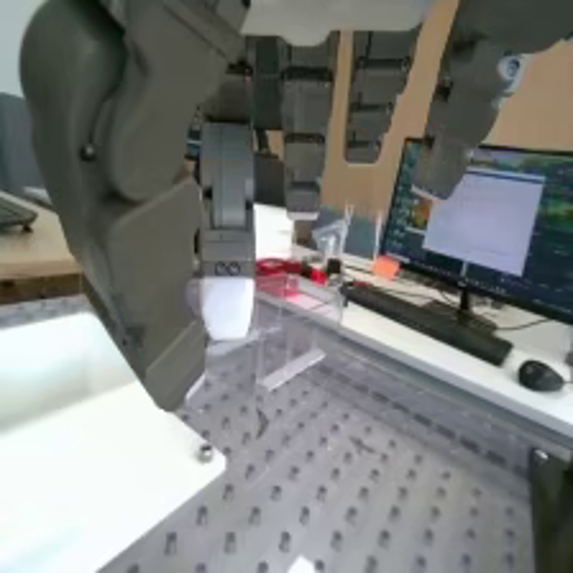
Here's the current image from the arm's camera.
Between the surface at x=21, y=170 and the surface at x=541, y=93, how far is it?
311.4 centimetres

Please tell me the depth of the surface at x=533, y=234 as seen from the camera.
92.6 centimetres

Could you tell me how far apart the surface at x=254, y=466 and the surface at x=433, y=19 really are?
298.4 centimetres

